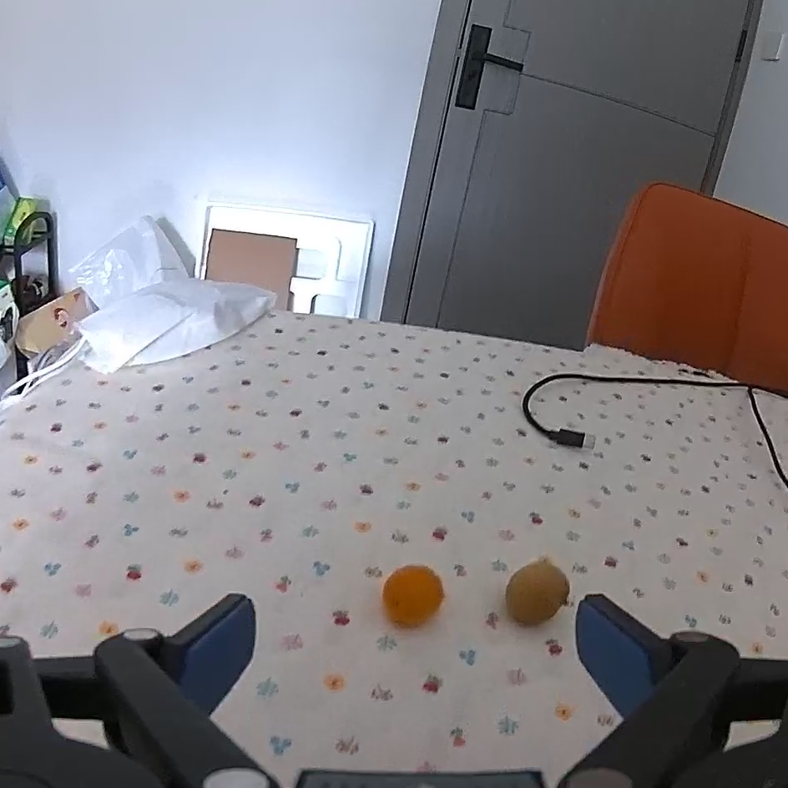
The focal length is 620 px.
Between the brownish kiwi and the flower-print tablecloth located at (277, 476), which is nearer the lens?

The brownish kiwi.

Any idea how wide the small orange fruit is?

1.0 inches.

I want to know how far the orange chair located at (736, 296) is from the grey door located at (594, 108).

40.2 inches.

